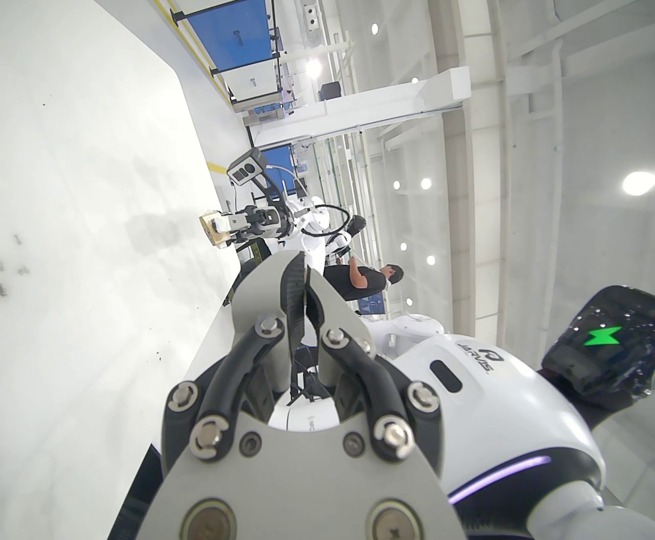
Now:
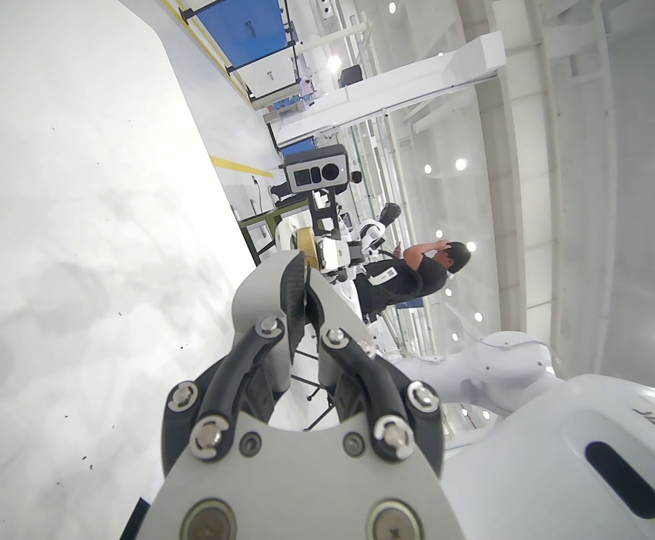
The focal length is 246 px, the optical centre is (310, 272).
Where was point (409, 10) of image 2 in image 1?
[389, 33]
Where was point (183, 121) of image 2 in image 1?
[191, 145]
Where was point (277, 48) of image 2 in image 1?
[262, 58]
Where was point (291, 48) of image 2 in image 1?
[276, 59]
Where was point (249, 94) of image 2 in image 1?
[231, 96]
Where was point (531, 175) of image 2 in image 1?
[483, 198]
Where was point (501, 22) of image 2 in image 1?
[470, 58]
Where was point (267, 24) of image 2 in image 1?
[254, 32]
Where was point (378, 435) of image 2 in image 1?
on the gripper
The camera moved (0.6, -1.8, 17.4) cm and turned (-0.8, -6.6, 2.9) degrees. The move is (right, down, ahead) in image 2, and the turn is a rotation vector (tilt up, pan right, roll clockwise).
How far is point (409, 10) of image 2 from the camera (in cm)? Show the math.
Same point in image 1: (389, 33)
Lens distortion: too large to triangulate
Depth by eye ~ 371.0 cm
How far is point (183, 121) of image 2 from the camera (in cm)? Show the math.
Same point in image 1: (191, 145)
Lens distortion: small
With the camera's turn undone = (191, 145) rotated by (0.8, 6.6, -2.9) degrees = (218, 152)
Disparity in x = 218 - 183 = 35 px
Pixels from centre = 218 - 310 = -92 px
Depth = (focal length * move right - pixels from centre * move ahead) / disparity = (246 * 0.6 - (-92) * 17.4) / 35 = (147.6 - (-1600.8)) / 35 = 1748.4 / 35 = 50.0 cm
